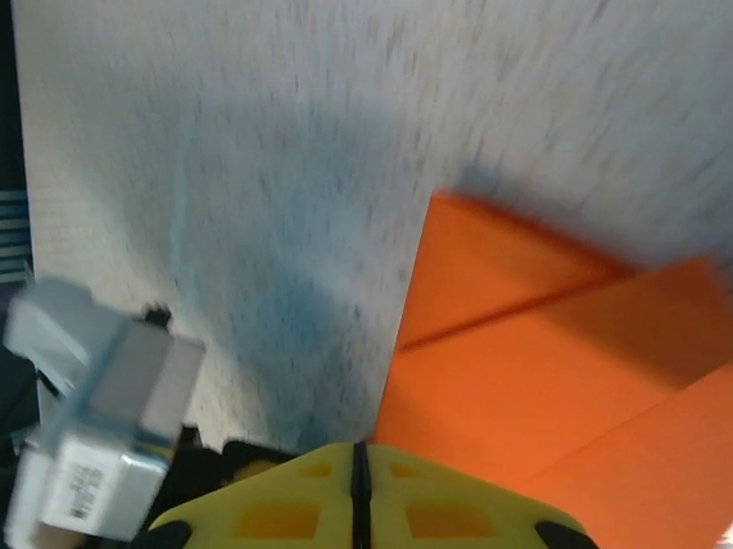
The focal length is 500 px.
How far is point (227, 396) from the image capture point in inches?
10.53

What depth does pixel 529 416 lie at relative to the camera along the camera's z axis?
12.8 cm

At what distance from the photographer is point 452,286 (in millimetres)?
139

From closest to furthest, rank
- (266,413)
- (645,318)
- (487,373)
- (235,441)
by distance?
(645,318) → (487,373) → (235,441) → (266,413)

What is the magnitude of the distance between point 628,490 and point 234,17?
0.714ft

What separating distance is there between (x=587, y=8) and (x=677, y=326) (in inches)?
2.81

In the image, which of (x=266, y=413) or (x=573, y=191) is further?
(x=266, y=413)

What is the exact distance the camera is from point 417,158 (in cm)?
15.2

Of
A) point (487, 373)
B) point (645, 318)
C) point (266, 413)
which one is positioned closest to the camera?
point (645, 318)

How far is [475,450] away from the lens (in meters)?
0.142

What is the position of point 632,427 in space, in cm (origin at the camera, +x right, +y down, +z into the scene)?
(5.9, 3.4, 11.2)

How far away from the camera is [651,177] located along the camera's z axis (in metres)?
0.108

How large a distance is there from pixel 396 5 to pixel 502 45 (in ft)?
0.132

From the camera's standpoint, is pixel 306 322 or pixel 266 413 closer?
pixel 306 322

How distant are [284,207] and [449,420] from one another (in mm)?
108

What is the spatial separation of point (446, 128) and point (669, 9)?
57 mm

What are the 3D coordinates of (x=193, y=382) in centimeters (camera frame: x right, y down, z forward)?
(-4.6, 2.9, 13.2)

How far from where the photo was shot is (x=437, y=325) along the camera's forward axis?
146 mm

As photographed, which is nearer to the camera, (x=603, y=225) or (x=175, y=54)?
(x=603, y=225)

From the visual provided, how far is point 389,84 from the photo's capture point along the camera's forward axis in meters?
0.155

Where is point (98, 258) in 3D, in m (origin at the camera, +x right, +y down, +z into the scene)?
(-0.218, -0.013, 0.400)

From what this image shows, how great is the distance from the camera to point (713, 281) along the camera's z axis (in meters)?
0.102

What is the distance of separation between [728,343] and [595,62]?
65mm
